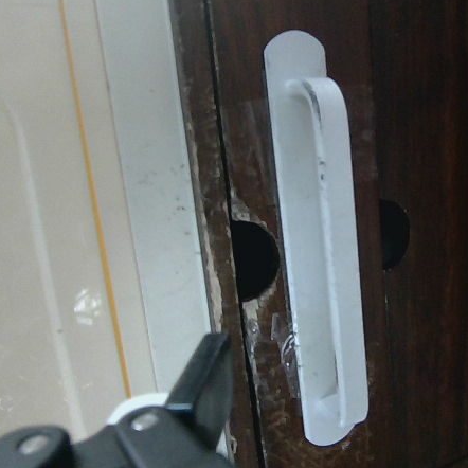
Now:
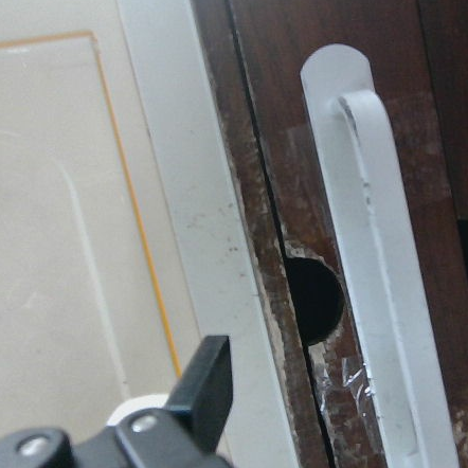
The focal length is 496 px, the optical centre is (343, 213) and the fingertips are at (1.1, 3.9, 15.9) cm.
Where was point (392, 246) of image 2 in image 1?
[337, 218]
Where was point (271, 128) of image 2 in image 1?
[231, 98]
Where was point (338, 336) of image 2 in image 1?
[271, 294]
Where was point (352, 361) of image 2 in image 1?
[281, 317]
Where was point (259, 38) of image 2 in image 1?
[229, 12]
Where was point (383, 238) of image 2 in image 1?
[331, 211]
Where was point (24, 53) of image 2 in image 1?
out of view
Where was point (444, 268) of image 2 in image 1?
[364, 239]
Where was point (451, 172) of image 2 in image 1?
[379, 157]
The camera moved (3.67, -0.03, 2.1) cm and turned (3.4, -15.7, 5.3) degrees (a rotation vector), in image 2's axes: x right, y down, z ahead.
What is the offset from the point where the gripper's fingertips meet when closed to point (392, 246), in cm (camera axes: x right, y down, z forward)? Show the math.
Same point in image 1: (337, 218)
Lens distortion: small
Corrected for the turn = (337, 218) rotated by (-3.4, 15.7, -5.3) degrees = (478, 242)
Shift in x = 478 - 392 = 86 px
Pixels from centre = 478 - 343 = 135 px
Depth = (focal length * move right - pixels from centre * move ahead) / shift = (496 * 3.67 - 135 * 2.1) / 86 = (1820.32 - 283.5) / 86 = 1536.82 / 86 = 17.9 cm
Right of the camera = (x - centre x) * depth / focal length = (392 - 343) * 17.9 / 496 = 1.8 cm
Down from the camera = (y - centre y) * depth / focal length = (246 - 213) * 17.9 / 496 = 1.2 cm
From the fingertips = (right, down, depth) - fingertips = (1.8, 1.2, 17.9) - (1.1, 3.9, 15.9) = (0.7, -2.7, 2.0) cm
Between the fingers? no
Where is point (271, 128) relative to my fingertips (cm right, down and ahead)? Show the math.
Same point in image 1: (231, 98)
Lens distortion: small
Corrected for the turn = (231, 98) rotated by (-3.4, 15.7, -5.3) degrees = (361, 136)
Shift in x = 361 - 271 = 90 px
Pixels from centre = 361 - 343 = 18 px
Depth = (focal length * move right - pixels from centre * move ahead) / shift = (496 * 3.67 - 18 * 2.1) / 90 = (1820.32 - 37.8) / 90 = 1782.52 / 90 = 19.8 cm
Right of the camera = (x - centre x) * depth / focal length = (271 - 343) * 19.8 / 496 = -2.9 cm
Down from the camera = (y - centre y) * depth / focal length = (128 - 213) * 19.8 / 496 = -3.4 cm
From the fingertips = (right, down, depth) - fingertips = (-2.9, -3.4, 19.8) - (1.1, 3.9, 15.9) = (-4.0, -7.3, 3.9) cm
Between the fingers? no
